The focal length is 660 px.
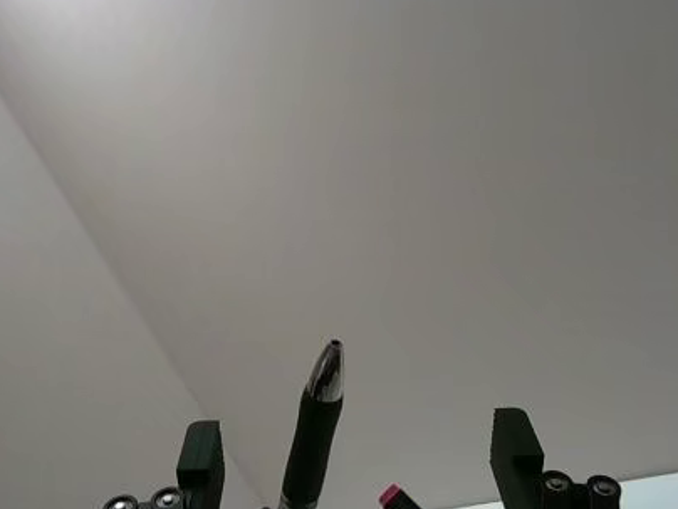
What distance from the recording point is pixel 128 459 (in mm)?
932

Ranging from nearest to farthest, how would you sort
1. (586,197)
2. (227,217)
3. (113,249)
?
(586,197) < (227,217) < (113,249)

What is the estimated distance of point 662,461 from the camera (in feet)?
1.644

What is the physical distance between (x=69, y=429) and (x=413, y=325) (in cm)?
54.5

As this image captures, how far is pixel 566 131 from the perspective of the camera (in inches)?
17.29

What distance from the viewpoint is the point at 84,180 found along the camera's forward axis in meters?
0.962

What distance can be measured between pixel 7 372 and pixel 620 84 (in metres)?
0.823

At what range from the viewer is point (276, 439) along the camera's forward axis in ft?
2.983

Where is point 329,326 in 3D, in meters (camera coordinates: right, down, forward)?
(-0.010, 0.077, 0.713)

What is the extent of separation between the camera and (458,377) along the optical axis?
612mm

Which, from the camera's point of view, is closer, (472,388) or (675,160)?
(675,160)

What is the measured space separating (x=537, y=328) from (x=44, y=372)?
687mm

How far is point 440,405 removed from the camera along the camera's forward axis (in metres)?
0.648

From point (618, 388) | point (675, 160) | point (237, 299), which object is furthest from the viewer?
point (237, 299)

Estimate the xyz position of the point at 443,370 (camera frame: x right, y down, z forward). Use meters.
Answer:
(0.099, 0.109, 0.623)

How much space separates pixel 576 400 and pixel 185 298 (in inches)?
21.83

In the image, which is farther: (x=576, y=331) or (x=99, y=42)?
(x=99, y=42)

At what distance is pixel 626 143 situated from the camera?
416 mm

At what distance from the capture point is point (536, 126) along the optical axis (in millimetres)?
453

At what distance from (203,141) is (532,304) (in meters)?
0.395

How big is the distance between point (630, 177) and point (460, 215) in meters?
0.142

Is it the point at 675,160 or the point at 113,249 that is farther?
the point at 113,249

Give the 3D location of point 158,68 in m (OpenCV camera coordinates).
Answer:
(-0.197, -0.204, 0.718)
